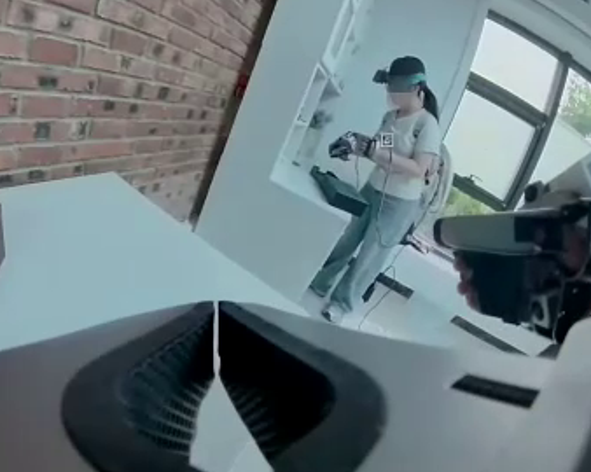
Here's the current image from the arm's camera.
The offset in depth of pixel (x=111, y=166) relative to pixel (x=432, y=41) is -108.2 cm.
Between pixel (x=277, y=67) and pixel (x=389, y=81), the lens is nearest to pixel (x=277, y=67).
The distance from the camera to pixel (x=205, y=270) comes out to 47.6 cm.
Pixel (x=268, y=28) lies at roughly 82.6 cm from the camera.
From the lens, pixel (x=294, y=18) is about 79.8 cm away.
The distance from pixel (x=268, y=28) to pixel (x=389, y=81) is 68.7 cm.
